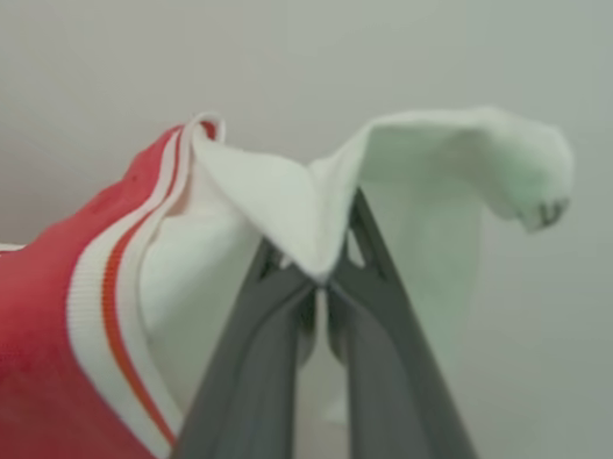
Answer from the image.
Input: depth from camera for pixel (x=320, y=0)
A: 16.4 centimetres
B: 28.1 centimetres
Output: B
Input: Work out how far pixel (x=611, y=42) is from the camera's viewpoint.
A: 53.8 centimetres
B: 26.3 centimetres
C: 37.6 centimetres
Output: B
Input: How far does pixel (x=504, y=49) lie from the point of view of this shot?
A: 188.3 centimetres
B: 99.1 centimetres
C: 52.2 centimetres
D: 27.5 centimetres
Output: D
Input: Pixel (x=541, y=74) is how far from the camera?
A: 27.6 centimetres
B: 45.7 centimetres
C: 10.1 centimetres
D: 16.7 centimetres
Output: A
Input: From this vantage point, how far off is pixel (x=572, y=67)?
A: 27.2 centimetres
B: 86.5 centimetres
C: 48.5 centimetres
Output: A
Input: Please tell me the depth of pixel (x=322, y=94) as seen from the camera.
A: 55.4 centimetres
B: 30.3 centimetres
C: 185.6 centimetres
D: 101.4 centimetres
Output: B
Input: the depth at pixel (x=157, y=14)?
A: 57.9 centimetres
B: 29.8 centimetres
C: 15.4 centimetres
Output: B
